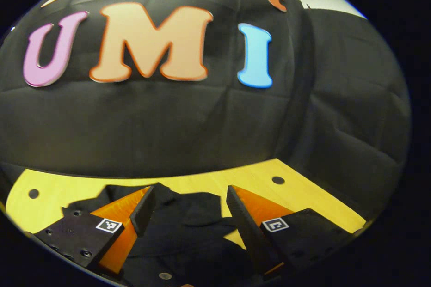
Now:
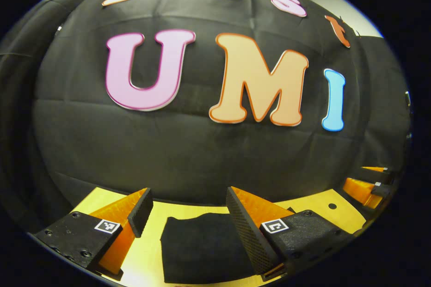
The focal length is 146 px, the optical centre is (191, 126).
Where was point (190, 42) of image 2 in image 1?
[83, 19]
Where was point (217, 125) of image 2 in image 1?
[104, 86]
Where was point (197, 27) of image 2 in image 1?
[95, 7]
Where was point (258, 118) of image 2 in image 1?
[145, 73]
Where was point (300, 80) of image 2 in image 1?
[200, 32]
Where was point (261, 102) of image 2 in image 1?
[147, 57]
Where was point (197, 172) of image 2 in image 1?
[93, 139]
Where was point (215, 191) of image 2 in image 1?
[121, 160]
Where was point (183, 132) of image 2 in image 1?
[73, 99]
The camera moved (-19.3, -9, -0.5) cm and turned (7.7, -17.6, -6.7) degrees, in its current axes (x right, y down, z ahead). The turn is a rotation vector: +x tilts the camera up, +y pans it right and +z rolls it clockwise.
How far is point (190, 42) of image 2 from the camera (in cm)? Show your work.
In image 1: (83, 19)
Lens distortion: too large to triangulate
Depth ≈ 36.7 cm
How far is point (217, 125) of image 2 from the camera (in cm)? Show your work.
In image 1: (104, 86)
Lens distortion: too large to triangulate
Depth ≈ 40.7 cm
